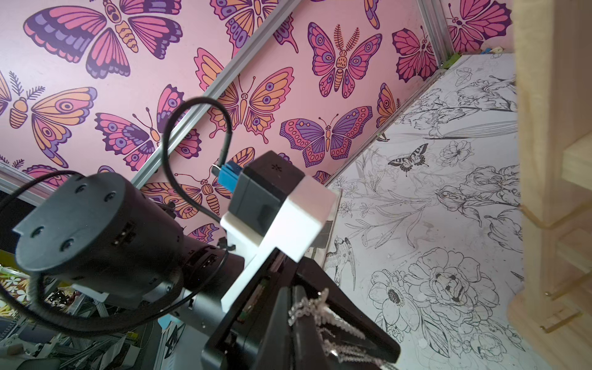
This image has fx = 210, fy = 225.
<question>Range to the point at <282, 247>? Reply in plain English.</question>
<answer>From the viewpoint of this photo, the point at <282, 247> is 12.5 cm away.</answer>
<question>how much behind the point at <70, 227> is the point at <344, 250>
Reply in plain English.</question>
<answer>With the point at <70, 227> set to zero depth, the point at <344, 250> sits at 35.2 cm.</answer>
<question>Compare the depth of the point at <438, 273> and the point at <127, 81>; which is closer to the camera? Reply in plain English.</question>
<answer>Between the point at <438, 273> and the point at <127, 81>, the lens is nearest to the point at <438, 273>.</answer>
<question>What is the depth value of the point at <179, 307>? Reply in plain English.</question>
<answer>Measured from the camera, the point at <179, 307> is 16.2 cm away.</answer>
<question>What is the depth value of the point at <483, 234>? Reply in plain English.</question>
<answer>From the look of it, the point at <483, 234> is 31.9 cm from the camera.</answer>
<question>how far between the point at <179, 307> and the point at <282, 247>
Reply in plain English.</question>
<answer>The point at <179, 307> and the point at <282, 247> are 10.5 cm apart.</answer>
